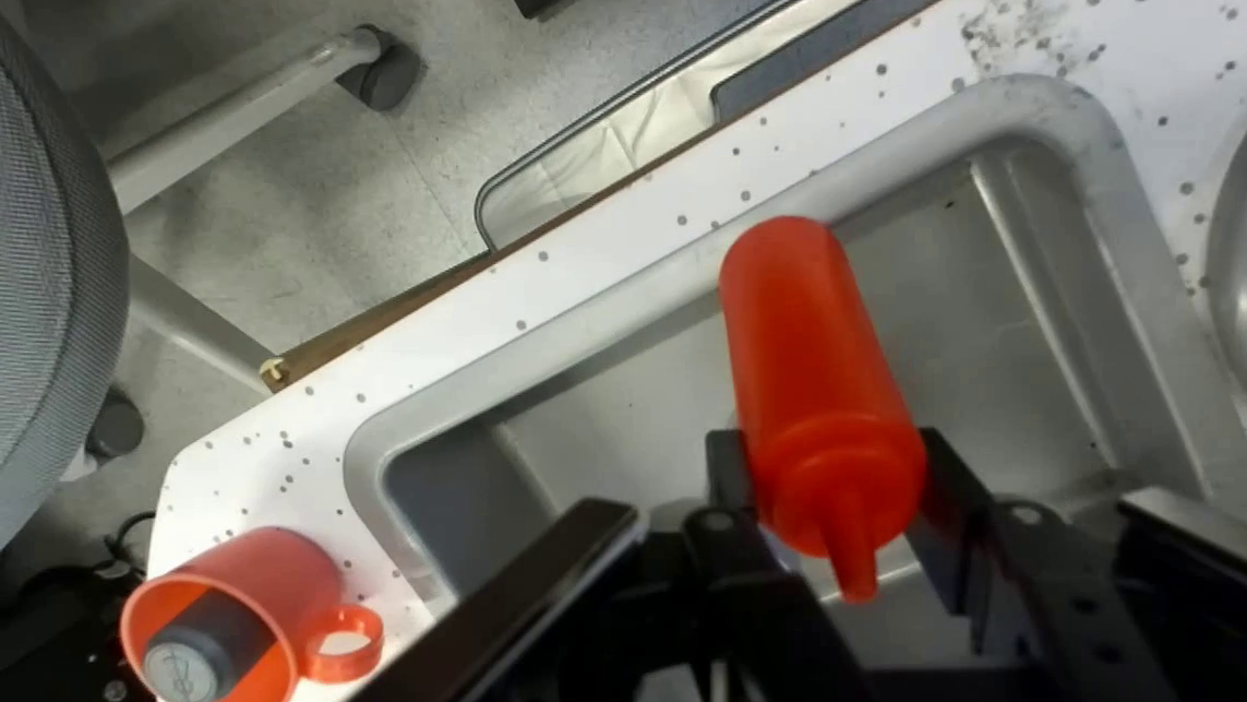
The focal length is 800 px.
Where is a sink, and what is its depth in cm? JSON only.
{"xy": [966, 317], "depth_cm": 28.9}
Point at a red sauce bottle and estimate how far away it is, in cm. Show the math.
Location: (803, 340)
Edge pixels: (740, 426), (900, 392)
Span in pixels = sqrt((900 - 740)^2 + (426 - 392)^2) = 164 px
True span: about 3.2 cm
Depth = focal length * true span / span in pixels = 800 * 3.2 / 164 = 15.6 cm
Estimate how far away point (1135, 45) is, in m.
0.190
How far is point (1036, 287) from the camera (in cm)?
27.9
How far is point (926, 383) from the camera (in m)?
0.300
